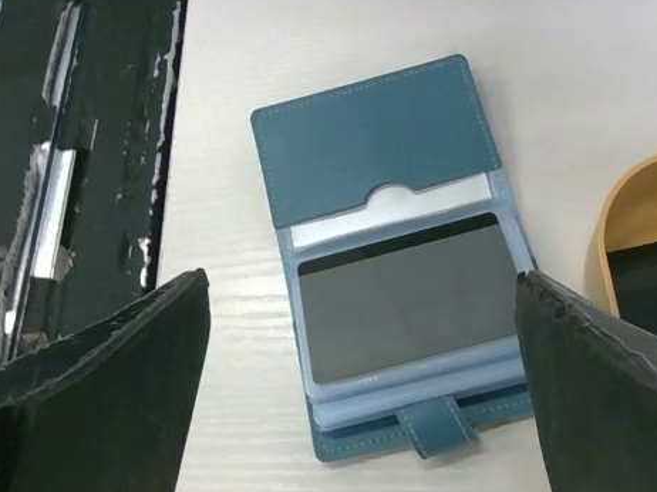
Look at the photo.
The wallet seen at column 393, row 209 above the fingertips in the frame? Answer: Yes.
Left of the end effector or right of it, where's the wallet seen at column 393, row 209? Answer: The answer is right.
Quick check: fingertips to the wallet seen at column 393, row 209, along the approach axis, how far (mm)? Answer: Around 88mm to go.
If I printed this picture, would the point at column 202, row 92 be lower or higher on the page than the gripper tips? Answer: In the picture, the point at column 202, row 92 appears higher than the gripper tips.
